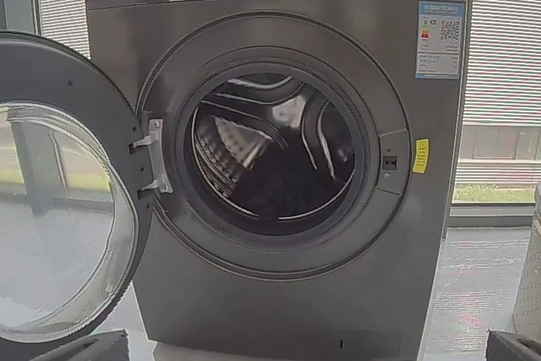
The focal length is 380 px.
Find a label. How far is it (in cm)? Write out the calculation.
Pixel: (441, 18)
Opposite edges: (439, 78), (441, 2)
Apparent size = √((441 − 439)² + (78 − 2)²) = 76 px
Real size ≈ 10.8 cm
Depth = focal length × real size / apparent size = 380 × 10.8 / 76 = 54.0 cm
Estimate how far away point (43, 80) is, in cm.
44.5
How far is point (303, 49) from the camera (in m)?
0.547
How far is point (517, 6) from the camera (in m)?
1.046
